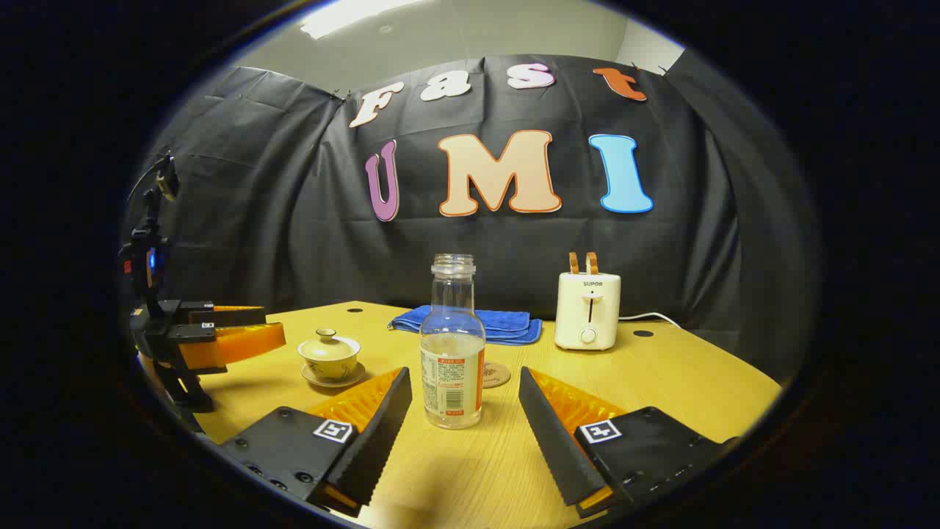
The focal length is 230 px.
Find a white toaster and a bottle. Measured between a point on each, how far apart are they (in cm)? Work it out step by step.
White toaster: pixel (587, 310), depth ≈ 39.1 cm
Bottle: pixel (452, 343), depth ≈ 18.2 cm
Difference across the image ≈ 22.9 cm
Depth difference = 39.1 - 18.2 = 20.9 cm
Distance = √(difference across the image² + depth difference²) = √(22.9² + 20.9²) = 31.0 cm
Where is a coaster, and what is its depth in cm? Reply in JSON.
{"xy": [499, 374], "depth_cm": 32.4}
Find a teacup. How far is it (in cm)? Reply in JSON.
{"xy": [329, 355], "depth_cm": 24.7}
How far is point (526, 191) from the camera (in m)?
0.633
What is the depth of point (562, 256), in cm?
61.9
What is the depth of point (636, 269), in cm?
54.5
